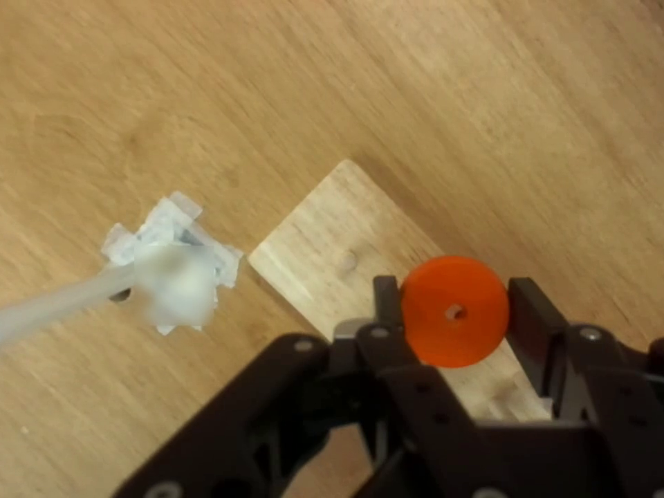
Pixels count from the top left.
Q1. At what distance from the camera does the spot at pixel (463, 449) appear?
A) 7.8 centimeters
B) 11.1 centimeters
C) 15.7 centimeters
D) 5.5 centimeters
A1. A

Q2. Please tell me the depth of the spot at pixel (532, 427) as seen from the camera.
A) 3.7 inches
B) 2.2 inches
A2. A

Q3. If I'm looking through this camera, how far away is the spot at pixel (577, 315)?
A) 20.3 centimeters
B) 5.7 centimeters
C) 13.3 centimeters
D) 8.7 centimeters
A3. A

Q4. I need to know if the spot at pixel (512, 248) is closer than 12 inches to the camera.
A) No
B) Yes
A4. B

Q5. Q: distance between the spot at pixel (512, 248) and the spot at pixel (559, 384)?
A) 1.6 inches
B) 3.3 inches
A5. B

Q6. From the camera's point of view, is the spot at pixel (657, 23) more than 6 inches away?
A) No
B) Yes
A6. B

